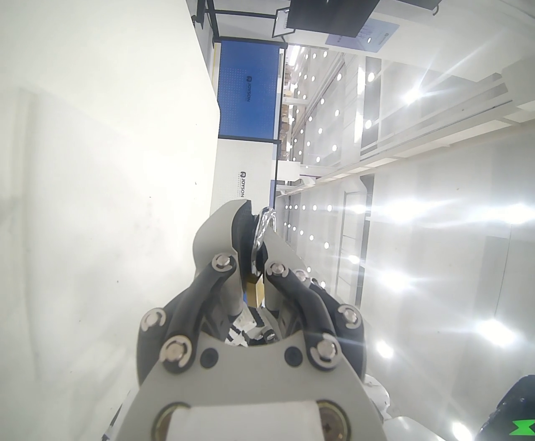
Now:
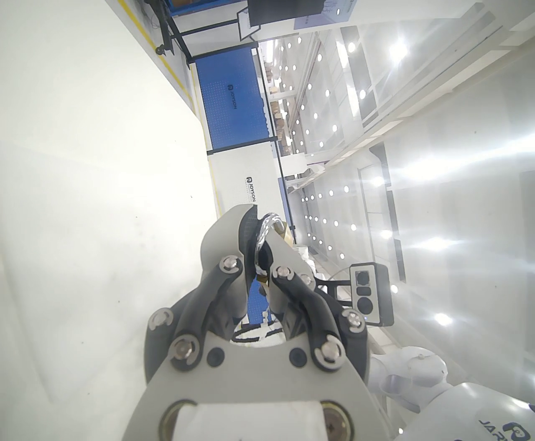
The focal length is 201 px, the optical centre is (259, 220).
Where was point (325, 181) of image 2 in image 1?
[312, 195]
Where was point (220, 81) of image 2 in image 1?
[239, 69]
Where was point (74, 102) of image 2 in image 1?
[124, 65]
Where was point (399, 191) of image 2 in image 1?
[376, 223]
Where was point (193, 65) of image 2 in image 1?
[218, 45]
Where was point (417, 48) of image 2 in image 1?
[429, 97]
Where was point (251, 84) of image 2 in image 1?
[270, 82]
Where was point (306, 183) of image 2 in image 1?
[293, 192]
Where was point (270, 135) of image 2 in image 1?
[274, 137]
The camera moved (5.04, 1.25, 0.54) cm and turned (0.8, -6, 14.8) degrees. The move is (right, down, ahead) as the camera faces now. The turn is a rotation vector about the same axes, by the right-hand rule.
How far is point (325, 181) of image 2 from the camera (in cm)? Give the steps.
In image 1: (312, 195)
Lens distortion: small
Corrected for the turn = (312, 195) rotated by (-0.8, 6, -14.8) degrees = (327, 181)
Shift in x = 327 - 325 = 2 px, too small to triangulate
Depth by eye ≈ 682.9 cm
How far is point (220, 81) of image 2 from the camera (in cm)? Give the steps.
In image 1: (239, 69)
Lens distortion: too large to triangulate
Depth by eye ≈ 303.8 cm
